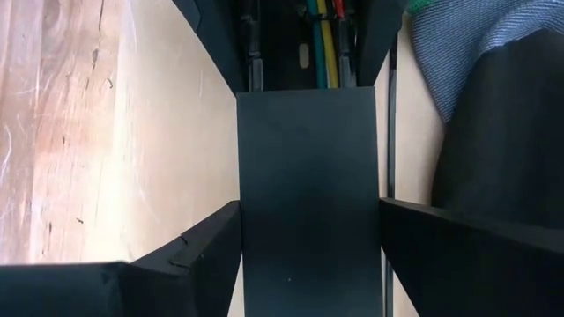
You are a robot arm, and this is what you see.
- Depth of the spot at pixel x=62, y=104 from the viewer in mm? Roughly is fine.
= 151
- need distance the spot at pixel x=454, y=99 to the spot at pixel x=144, y=50
[mm] Roughly is fine.
= 162
- What's the range from the camera to the spot at pixel x=495, y=208 in mm? Roughly is fine.
= 132
- How far is the spot at pixel x=454, y=99 from me, looking through this camera in mm? Roughly is fine.
= 140
- what is distance between the spot at pixel x=495, y=208 and the spot at pixel x=75, y=199
[mm] Roughly is fine.
= 208
- Estimate the camera's range to the spot at pixel x=393, y=295. [mm] Roughly is fine.
= 142
